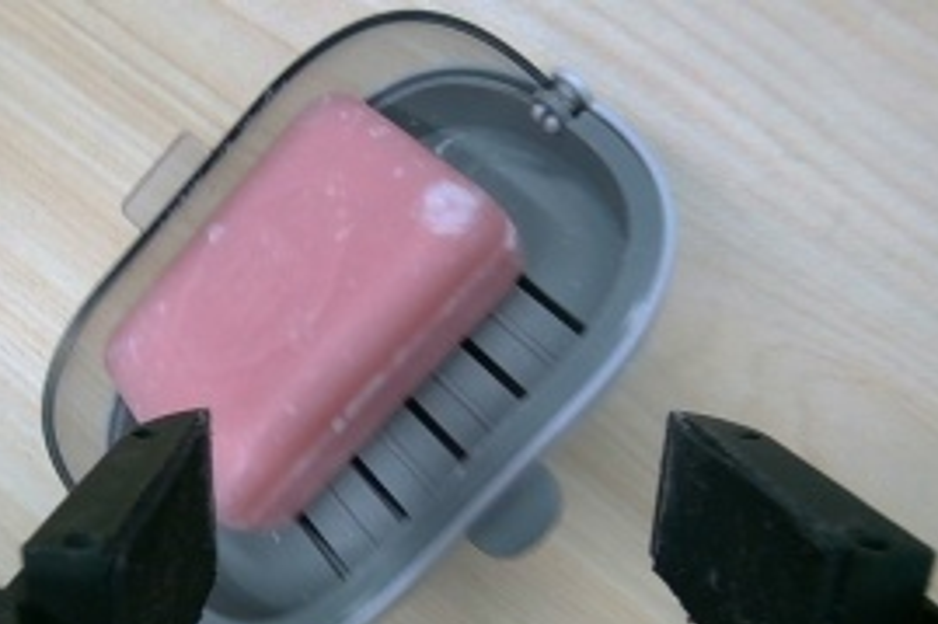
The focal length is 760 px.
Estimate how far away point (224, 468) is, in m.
0.146
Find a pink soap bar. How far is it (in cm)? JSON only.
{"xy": [350, 263], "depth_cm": 14.3}
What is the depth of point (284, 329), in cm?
14.6
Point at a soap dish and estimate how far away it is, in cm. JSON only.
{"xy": [448, 479], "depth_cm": 16.1}
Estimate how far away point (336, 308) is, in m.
0.143
